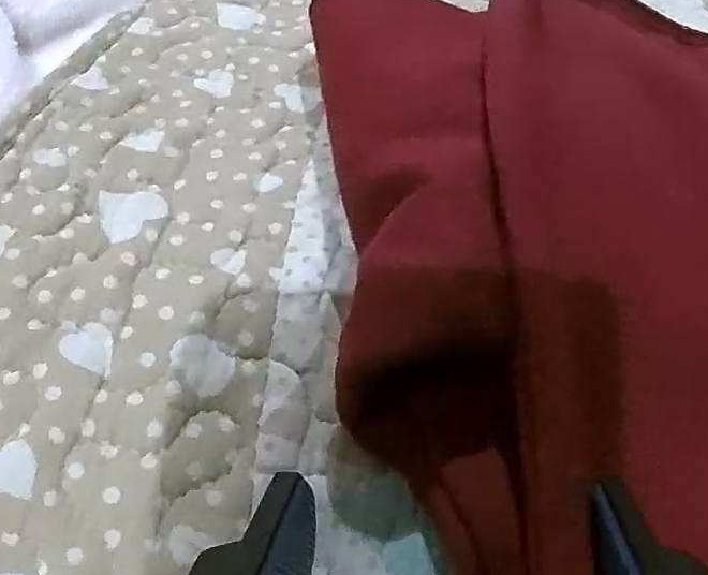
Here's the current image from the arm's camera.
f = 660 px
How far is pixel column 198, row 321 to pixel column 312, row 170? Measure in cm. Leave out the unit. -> 5.7
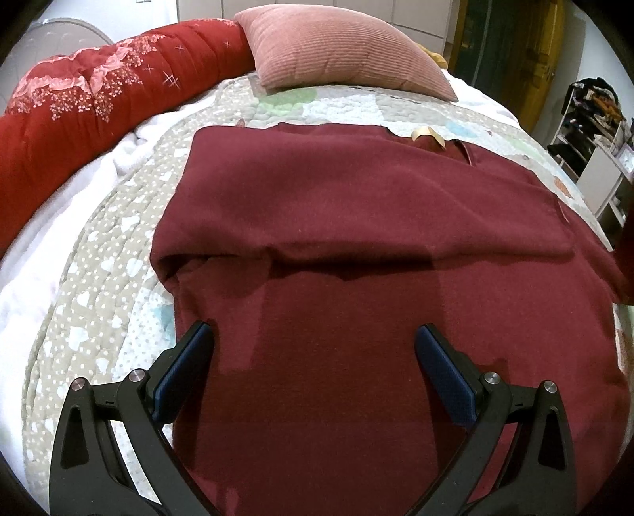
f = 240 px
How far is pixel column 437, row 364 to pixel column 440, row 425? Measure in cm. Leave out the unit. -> 3.0
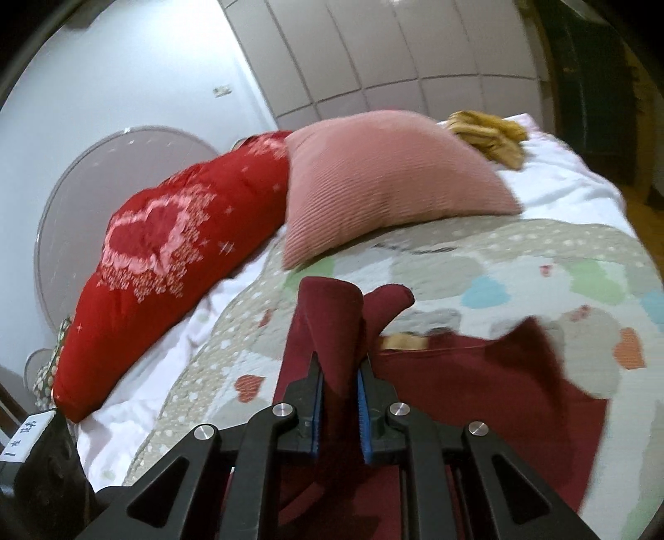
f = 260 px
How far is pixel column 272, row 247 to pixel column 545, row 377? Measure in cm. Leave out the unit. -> 48.4
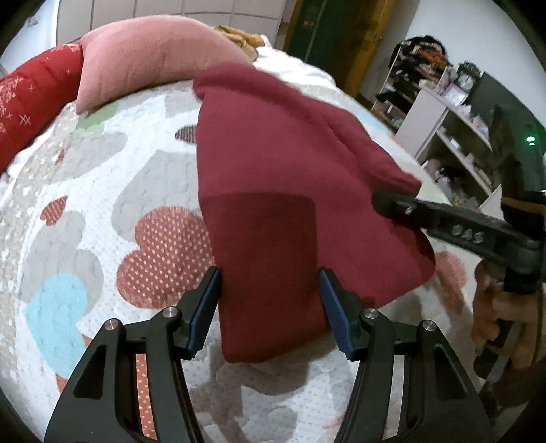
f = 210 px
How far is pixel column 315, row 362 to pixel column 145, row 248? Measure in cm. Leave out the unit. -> 14.9
